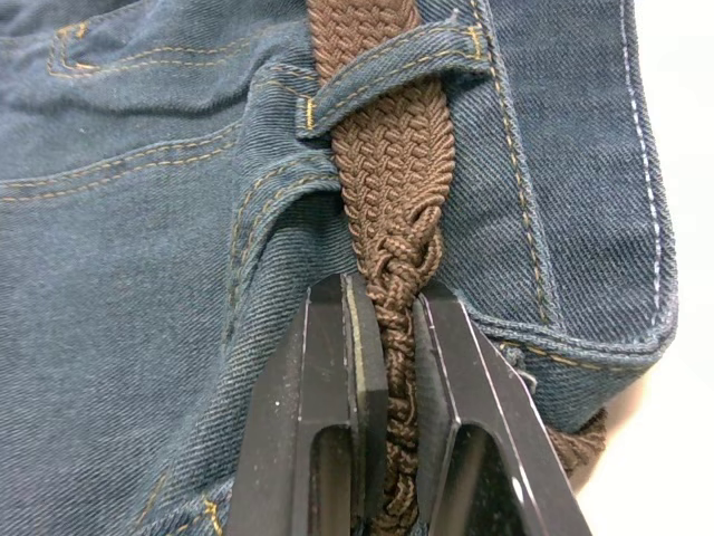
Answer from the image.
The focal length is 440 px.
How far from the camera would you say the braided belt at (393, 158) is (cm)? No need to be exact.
Somewhere near 10 centimeters.
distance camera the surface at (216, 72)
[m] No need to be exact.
The camera is 0.14 meters from the surface at (216, 72).
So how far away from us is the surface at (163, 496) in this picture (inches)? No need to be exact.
Close to 3 inches.
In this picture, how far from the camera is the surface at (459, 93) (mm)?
101 millimeters.
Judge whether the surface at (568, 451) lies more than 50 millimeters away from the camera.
Yep.
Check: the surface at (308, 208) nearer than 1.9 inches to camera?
Nope.
